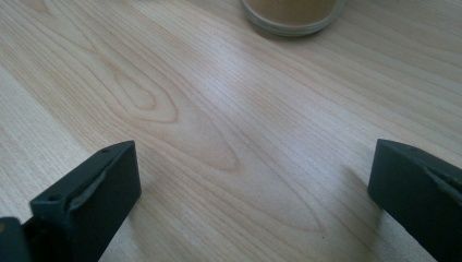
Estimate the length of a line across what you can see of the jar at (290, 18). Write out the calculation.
True size ≈ 6.2 cm
Edge pixels: (248, 18), (335, 18)
Size in the image = 335 - 248 = 87 px
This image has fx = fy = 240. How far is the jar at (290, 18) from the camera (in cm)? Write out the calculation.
Distance from the camera = focal length × true size / size in the image = 240 × 6.2 / 87 = 17.1 cm
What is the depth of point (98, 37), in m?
0.174
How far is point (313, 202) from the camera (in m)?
0.119
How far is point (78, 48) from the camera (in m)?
0.169
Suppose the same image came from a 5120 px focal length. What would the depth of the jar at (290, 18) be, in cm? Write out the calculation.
Distance from the camera = focal length × true size / size in the image = 5120 × 6.2 / 87 = 364.9 cm
